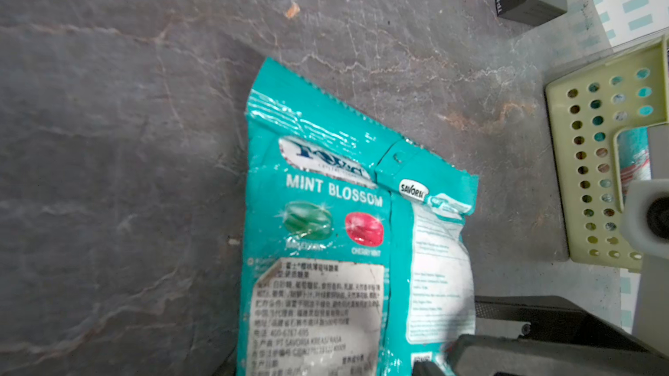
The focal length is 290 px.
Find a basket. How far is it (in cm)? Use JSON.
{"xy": [613, 97], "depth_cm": 26.6}
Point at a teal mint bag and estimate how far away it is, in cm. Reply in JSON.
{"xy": [358, 279], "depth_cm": 10.1}
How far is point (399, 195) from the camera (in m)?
0.12
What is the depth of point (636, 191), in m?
0.14
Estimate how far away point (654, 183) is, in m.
0.14
